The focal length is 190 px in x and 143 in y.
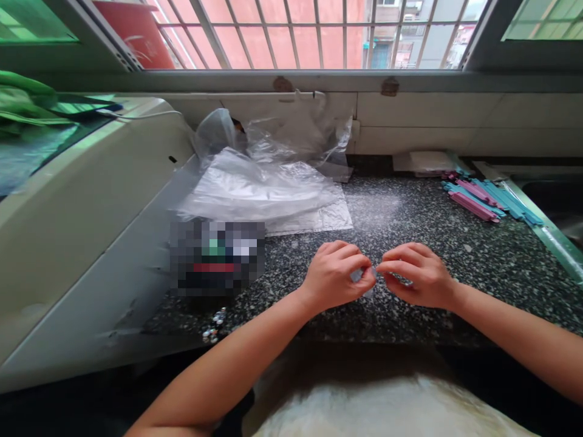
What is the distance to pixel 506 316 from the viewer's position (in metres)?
0.165

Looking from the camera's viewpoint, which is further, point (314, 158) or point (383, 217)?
point (314, 158)

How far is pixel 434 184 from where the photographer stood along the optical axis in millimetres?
415

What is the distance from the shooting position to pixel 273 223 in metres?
0.431

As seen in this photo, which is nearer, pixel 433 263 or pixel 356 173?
pixel 433 263

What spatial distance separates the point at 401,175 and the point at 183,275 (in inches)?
21.20

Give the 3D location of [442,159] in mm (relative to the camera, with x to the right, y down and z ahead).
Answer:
(394, -212, 425)

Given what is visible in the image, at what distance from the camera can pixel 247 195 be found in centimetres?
37.3

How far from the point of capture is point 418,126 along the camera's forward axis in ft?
1.439

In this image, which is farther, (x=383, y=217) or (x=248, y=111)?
(x=248, y=111)

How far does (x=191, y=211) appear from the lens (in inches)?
17.79

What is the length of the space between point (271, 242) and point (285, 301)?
0.169m

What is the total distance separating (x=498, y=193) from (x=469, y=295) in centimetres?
36.2

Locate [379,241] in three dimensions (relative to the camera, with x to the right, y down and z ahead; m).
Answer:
(0.168, 0.059, 0.340)

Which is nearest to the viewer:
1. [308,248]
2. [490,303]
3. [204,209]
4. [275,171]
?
[490,303]

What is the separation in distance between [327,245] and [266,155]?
1.156 feet

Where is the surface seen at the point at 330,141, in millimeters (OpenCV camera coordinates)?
(99, -260, 481)

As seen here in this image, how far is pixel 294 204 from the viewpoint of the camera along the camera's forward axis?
449 millimetres

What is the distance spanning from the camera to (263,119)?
0.473 meters

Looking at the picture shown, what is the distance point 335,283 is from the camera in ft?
0.716

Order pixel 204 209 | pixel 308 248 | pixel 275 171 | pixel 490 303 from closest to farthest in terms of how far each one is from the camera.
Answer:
pixel 490 303 < pixel 308 248 < pixel 204 209 < pixel 275 171

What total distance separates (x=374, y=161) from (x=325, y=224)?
322mm

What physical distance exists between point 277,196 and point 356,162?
31.2 cm
